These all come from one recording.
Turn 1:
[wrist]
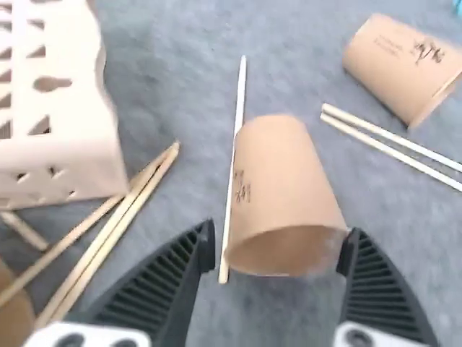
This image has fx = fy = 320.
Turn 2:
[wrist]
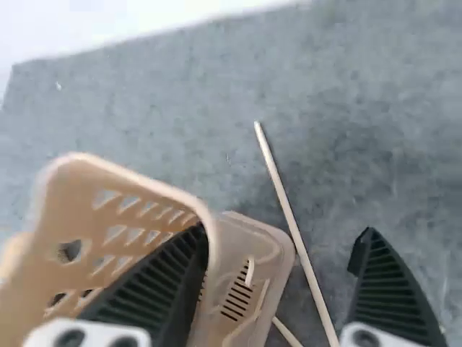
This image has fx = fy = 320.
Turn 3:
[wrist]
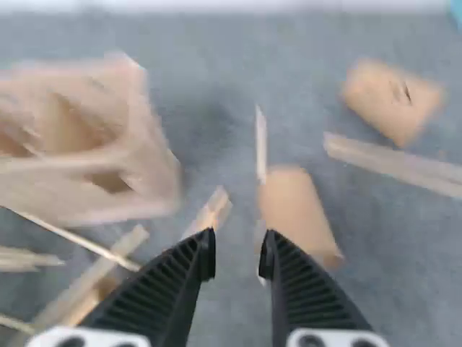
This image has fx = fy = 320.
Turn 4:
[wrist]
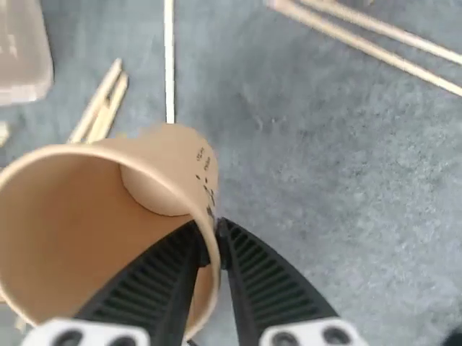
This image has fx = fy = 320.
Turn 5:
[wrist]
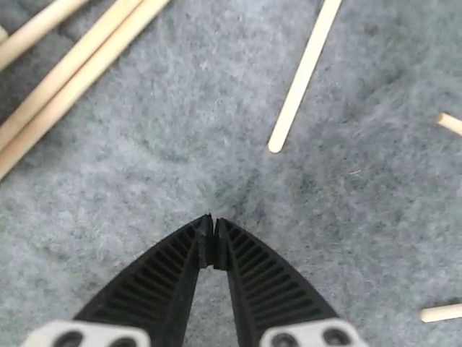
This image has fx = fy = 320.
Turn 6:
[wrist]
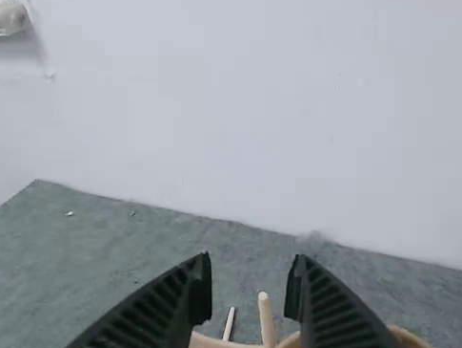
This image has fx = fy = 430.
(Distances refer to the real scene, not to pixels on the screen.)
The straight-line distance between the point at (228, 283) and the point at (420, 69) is 0.26 meters.
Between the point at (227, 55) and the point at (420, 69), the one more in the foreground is the point at (420, 69).
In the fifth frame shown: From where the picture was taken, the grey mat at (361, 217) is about 0.14 meters away.
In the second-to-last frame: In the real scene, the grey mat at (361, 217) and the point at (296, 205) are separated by 0.03 meters, point to point.
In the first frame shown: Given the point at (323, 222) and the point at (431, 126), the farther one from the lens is the point at (431, 126).
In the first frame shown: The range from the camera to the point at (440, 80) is 0.25 meters.
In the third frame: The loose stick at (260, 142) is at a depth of 0.36 meters.
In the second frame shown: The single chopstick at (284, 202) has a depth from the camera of 0.26 meters.
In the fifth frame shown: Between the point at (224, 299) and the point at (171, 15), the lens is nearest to the point at (171, 15).
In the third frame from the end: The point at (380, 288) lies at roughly 0.29 meters from the camera.
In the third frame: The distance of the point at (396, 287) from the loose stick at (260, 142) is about 0.20 meters.
